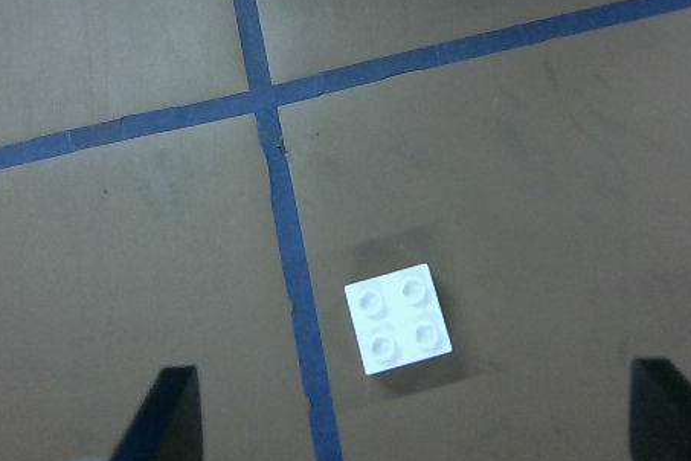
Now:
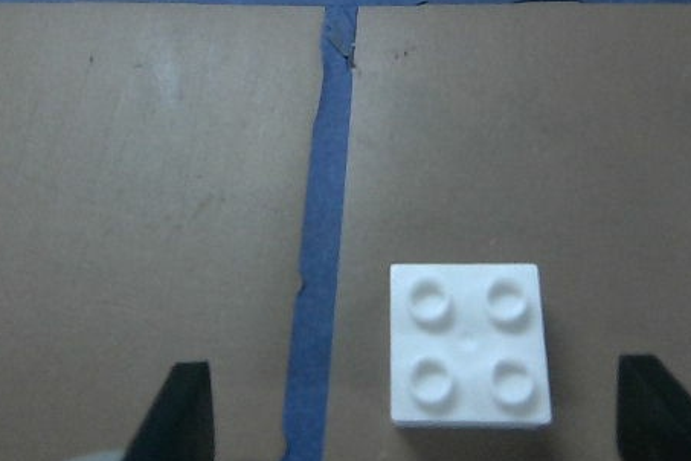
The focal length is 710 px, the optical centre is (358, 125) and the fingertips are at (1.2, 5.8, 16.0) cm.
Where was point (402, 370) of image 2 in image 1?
[366, 346]
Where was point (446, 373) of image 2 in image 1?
[390, 341]
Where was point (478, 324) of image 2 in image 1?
[401, 308]
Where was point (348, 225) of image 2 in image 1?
[311, 260]
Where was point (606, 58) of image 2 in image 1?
[444, 106]
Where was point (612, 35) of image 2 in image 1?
[445, 89]
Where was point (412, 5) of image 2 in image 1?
[313, 97]
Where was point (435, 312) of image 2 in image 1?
[376, 308]
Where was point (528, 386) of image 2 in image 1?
[435, 335]
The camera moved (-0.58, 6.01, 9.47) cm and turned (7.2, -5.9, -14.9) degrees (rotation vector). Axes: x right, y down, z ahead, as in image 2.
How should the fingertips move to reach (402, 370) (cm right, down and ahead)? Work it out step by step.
Match in image 1: (366, 346)
Lens distortion: small
With the camera's turn undone = (366, 346) rotated by (-7.2, 5.9, 14.9) degrees = (369, 452)
Shift in y = 452 - 370 = 82 px
Pixels from centre = 452 - 125 = 327 px
Depth = (focal length × move down - pixels from centre × move ahead) / shift = (710 × 6.01 - 327 × 9.47) / 82 = (4267.1 - 3096.69) / 82 = 1170.41 / 82 = 14.3 cm
Right of the camera = (x - centre x) × depth / focal length = (402 - 358) × 14.3 / 710 = 0.9 cm
Down from the camera = (y - centre y) × depth / focal length = (370 - 125) × 14.3 / 710 = 4.9 cm
Offset = (right, down, depth) - fingertips = (0.9, 4.9, 14.3) - (1.2, 5.8, 16.0) = (-0.3, -0.9, -1.7) cm
Between the fingers? maybe
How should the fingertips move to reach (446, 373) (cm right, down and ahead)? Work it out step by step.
Match in image 1: (390, 341)
Lens distortion: small
With the camera's turn undone = (390, 341) rotated by (-7.2, 5.9, 14.9) degrees = (394, 454)
Shift in y = 454 - 373 = 81 px
Pixels from centre = 454 - 125 = 329 px
Depth = (focal length × move down - pixels from centre × move ahead) / shift = (710 × 6.01 - 329 × 9.47) / 81 = (4267.1 - 3115.63) / 81 = 1151.47 / 81 = 14.2 cm
Right of the camera = (x - centre x) × depth / focal length = (446 - 358) × 14.2 / 710 = 1.8 cm
Down from the camera = (y - centre y) × depth / focal length = (373 - 125) × 14.2 / 710 = 5.0 cm
Offset = (right, down, depth) - fingertips = (1.8, 5.0, 14.2) - (1.2, 5.8, 16.0) = (0.6, -0.8, -1.8) cm
Between the fingers? yes
